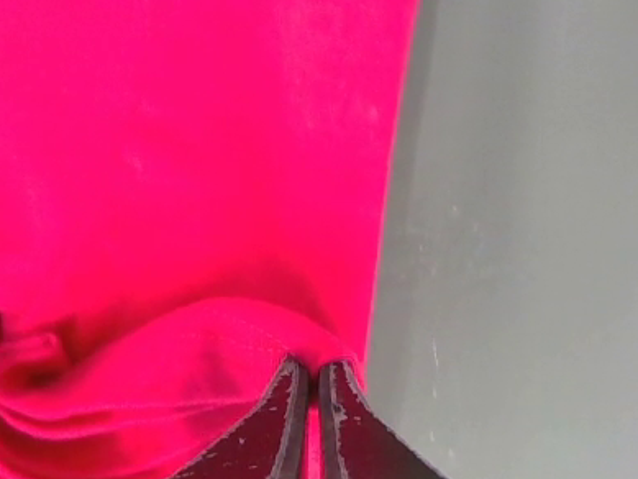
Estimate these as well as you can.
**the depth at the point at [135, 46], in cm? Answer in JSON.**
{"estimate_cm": 15.7}

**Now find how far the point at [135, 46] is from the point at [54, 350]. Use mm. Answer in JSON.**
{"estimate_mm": 76}

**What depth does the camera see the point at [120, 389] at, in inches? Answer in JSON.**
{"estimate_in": 6.1}

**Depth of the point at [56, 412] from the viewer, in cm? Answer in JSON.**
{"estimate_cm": 15.4}

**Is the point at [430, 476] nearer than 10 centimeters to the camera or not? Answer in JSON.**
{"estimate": true}

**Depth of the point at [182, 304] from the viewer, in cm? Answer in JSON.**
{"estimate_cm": 16.2}

